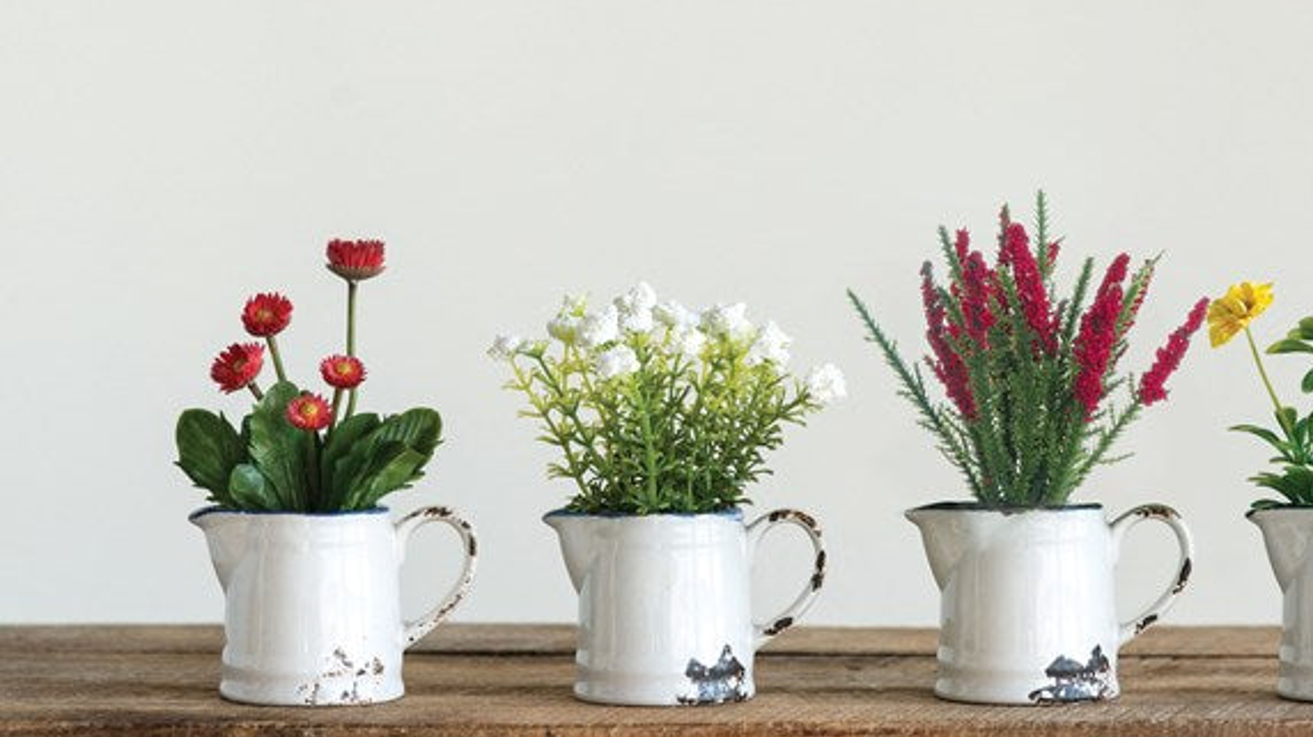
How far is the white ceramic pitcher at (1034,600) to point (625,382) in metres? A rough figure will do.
0.2 meters
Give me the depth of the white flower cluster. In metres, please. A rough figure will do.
1.3 meters
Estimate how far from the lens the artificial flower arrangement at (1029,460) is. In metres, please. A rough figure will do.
1.3 meters
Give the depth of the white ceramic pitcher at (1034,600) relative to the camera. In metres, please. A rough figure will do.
1.3 meters
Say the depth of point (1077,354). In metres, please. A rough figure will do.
1.3 meters
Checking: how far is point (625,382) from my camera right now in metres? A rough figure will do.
1.3 meters
